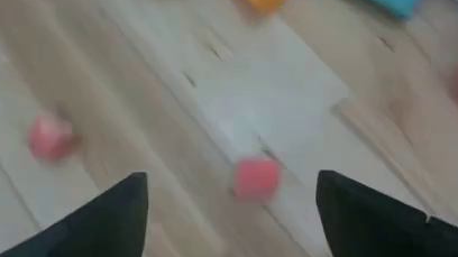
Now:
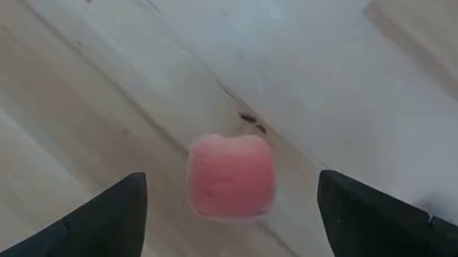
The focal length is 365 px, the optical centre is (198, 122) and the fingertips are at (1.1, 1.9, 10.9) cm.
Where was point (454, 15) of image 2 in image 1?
[376, 116]
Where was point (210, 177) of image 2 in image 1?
[243, 179]
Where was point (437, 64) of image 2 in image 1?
[367, 139]
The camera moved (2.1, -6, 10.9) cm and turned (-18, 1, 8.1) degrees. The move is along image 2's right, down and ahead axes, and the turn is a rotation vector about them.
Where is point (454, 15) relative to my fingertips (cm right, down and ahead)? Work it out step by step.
In image 1: (376, 116)
Lens distortion: small
With the camera's turn undone = (376, 116) rotated by (18, -1, -8.1) degrees = (369, -29)
Shift in x = 369 − 454 = -85 px
Pixels from centre = 369 − 198 = 171 px
Depth = (focal length × move right − pixels from centre × move ahead) ÷ shift = (365 × 2.1 − 171 × 10.9) ÷ (-85) = (766.5 − 1863.9) ÷ (-85) = -1097.4 ÷ (-85) = 12.9 cm
Right of the camera = (x − centre x) × depth ÷ focal length = (454 − 198) × 12.9 ÷ 365 = 9.0 cm
Down from the camera = (y − centre y) × depth ÷ focal length = (15 − 122) × 12.9 ÷ 365 = -3.8 cm
From the fingertips = (right, down, depth) − fingertips = (9.0, -3.8, 12.9) − (1.1, 1.9, 10.9) = (7.9, -5.7, 2.0) cm
Would closing now pinch that exact spot? no
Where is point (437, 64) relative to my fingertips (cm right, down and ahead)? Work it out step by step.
In image 1: (367, 139)
Lens distortion: small
With the camera's turn undone = (367, 139) rotated by (18, -1, -8.1) degrees = (359, -2)
Shift in x = 359 − 437 = -78 px
Pixels from centre = 359 − 198 = 161 px
Depth = (focal length × move right − pixels from centre × move ahead) ÷ shift = (365 × 2.1 − 161 × 10.9) ÷ (-78) = (766.5 − 1754.9) ÷ (-78) = -988.4 ÷ (-78) = 12.7 cm
Right of the camera = (x − centre x) × depth ÷ focal length = (437 − 198) × 12.7 ÷ 365 = 8.3 cm
Down from the camera = (y − centre y) × depth ÷ focal length = (64 − 122) × 12.7 ÷ 365 = -2.0 cm
From the fingertips = (right, down, depth) − fingertips = (8.3, -2.0, 12.7) − (1.1, 1.9, 10.9) = (7.2, -3.9, 1.8) cm
Would closing now pinch that exact spot? no
